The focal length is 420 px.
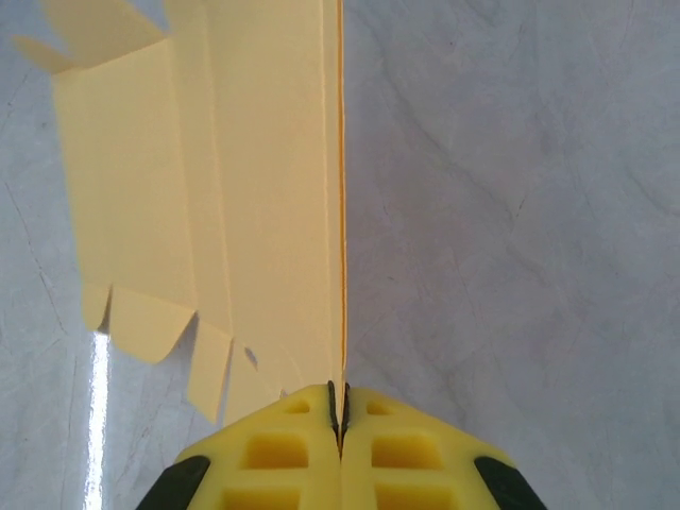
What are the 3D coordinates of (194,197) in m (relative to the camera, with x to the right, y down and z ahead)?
(-0.065, -0.028, 0.193)

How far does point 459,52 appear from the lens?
0.391m

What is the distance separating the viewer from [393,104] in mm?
371

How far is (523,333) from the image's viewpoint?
0.315 metres

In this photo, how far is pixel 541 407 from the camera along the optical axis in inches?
11.80

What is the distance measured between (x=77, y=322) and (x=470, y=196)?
32.0cm

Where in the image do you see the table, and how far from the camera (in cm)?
[510, 211], 34.5 cm

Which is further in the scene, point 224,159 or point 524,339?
point 524,339

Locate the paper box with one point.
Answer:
(266,160)

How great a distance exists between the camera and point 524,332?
12.42 inches

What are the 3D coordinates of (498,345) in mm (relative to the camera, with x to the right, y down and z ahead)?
(123, 67, 312)

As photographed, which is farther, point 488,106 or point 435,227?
point 488,106

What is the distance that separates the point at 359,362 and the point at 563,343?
0.513 ft

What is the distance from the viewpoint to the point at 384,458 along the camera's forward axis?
72mm

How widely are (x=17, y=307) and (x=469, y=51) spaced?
437 mm

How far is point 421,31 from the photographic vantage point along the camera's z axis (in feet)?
1.301

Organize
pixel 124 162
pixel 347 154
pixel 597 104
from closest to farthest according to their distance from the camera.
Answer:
pixel 124 162, pixel 347 154, pixel 597 104

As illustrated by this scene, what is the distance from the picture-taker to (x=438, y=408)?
11.68 inches

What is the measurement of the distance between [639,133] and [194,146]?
0.390 m
